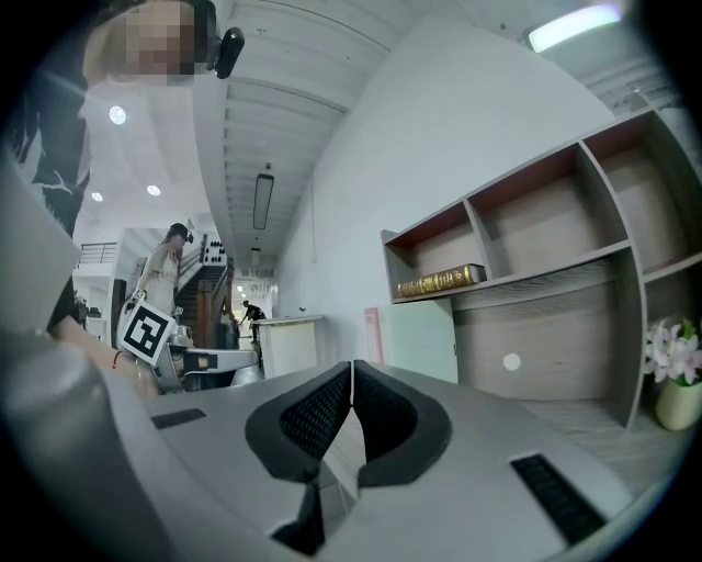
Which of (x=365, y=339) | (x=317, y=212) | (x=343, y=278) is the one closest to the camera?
(x=365, y=339)

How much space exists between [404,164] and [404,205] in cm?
21.4

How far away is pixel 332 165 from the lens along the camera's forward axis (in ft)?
4.416

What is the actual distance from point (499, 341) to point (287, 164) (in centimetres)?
246.6

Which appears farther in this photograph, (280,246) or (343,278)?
(280,246)

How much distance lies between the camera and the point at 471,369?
0.417 m

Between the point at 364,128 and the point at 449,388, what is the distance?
140.1cm

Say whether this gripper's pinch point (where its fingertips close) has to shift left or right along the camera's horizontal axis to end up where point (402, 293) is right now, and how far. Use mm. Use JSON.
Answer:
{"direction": "right", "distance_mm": 157}

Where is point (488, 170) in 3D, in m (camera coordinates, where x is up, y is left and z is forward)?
(0.341, -0.423, 0.369)

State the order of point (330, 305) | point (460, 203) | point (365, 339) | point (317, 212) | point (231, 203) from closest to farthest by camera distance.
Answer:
point (460, 203) → point (365, 339) → point (330, 305) → point (317, 212) → point (231, 203)

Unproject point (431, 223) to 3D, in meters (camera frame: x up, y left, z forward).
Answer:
(0.171, -0.238, 0.452)

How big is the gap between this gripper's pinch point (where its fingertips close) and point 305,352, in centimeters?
98.7

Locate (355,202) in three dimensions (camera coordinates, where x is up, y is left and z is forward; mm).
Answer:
(504, -27, 1009)

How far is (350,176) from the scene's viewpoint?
1077 mm

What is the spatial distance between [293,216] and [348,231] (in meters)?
2.089

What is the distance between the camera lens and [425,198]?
58.3 centimetres

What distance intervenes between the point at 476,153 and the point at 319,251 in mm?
1363

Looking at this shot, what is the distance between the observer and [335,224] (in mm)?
1264

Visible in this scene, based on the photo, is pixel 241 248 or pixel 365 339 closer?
pixel 365 339

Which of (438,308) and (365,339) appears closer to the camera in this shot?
(438,308)

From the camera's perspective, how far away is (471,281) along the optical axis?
1.030 ft

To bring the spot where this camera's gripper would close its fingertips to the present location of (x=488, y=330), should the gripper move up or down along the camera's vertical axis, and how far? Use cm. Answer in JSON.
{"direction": "down", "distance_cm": 9.1}

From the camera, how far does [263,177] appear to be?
1.510 meters

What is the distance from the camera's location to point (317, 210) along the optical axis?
1634 mm

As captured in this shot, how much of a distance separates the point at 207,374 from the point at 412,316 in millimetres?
414

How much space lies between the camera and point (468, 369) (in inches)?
16.63

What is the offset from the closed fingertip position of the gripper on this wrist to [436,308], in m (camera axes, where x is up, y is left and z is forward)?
(-0.026, -0.244, 0.327)
